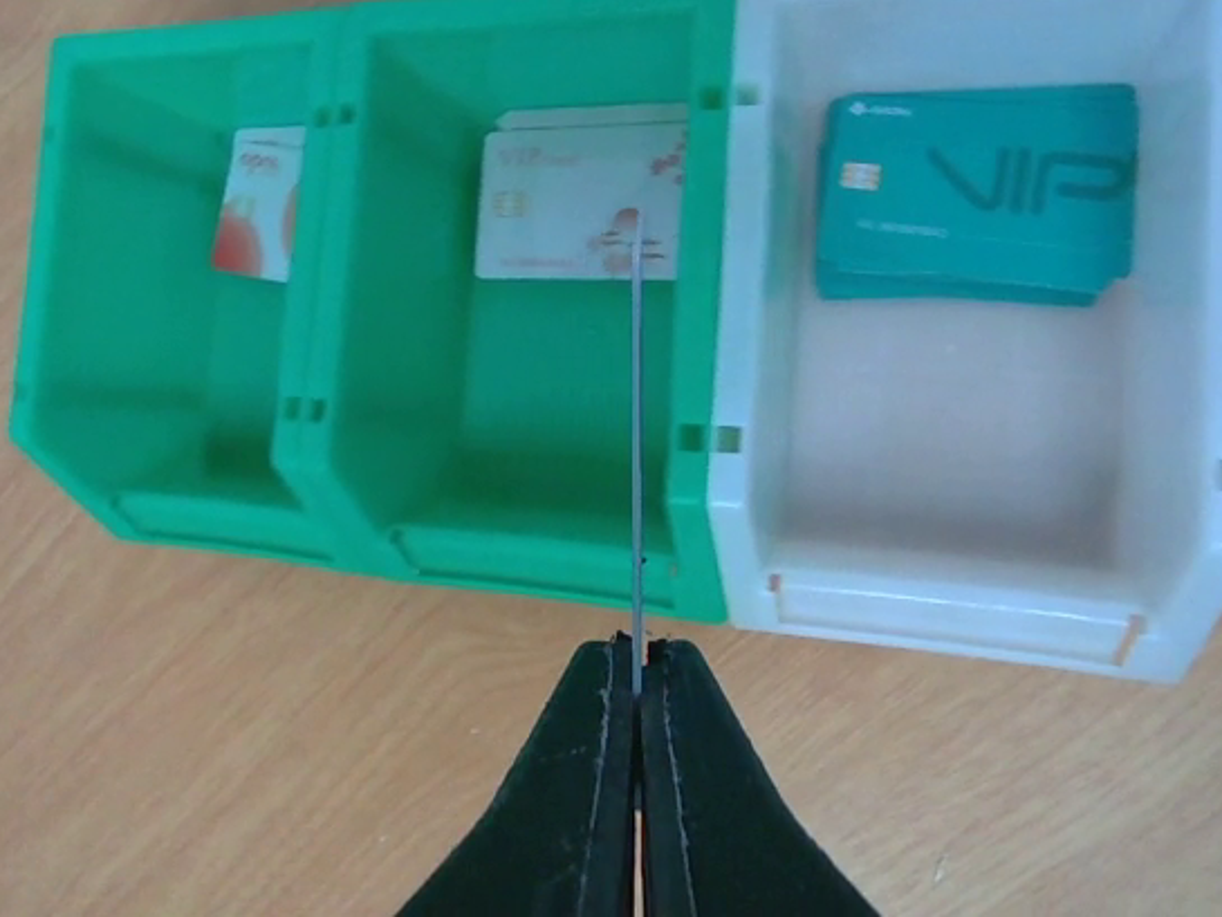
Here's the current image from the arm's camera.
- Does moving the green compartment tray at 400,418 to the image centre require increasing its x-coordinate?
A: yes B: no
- A
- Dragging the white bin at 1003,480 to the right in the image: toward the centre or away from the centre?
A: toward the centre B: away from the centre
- B
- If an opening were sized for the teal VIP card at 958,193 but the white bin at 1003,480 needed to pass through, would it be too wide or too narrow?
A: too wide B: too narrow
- B
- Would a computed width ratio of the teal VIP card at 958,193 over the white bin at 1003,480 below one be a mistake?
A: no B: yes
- A
